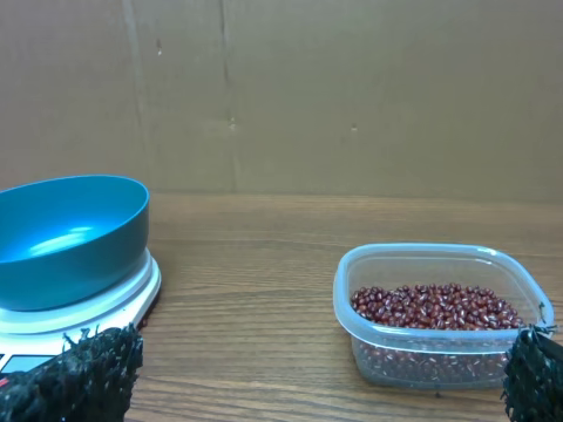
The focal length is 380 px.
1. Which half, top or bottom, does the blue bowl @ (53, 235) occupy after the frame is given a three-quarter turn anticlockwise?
Top
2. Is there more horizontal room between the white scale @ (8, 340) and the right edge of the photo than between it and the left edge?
Yes
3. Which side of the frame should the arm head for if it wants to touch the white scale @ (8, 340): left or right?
Left
